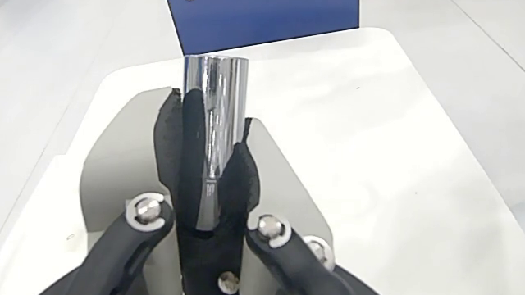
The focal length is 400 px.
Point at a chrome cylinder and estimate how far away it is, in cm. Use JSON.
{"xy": [216, 81], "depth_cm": 11.7}
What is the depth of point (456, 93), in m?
1.474
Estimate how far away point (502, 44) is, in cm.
163.2
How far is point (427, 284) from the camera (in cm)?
37.0
